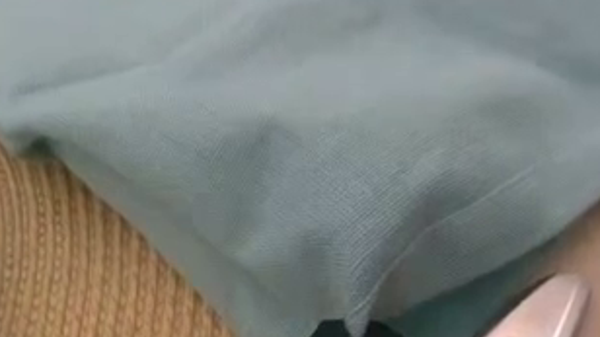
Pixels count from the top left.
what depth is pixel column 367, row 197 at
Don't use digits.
Thirteen centimetres
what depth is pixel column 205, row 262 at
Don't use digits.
Fifteen centimetres
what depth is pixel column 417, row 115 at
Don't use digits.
Fourteen centimetres
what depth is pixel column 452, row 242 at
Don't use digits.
Thirteen centimetres
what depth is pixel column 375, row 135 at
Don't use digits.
Fourteen centimetres
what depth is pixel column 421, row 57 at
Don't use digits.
Sixteen centimetres
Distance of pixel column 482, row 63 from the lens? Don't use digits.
Fifteen centimetres
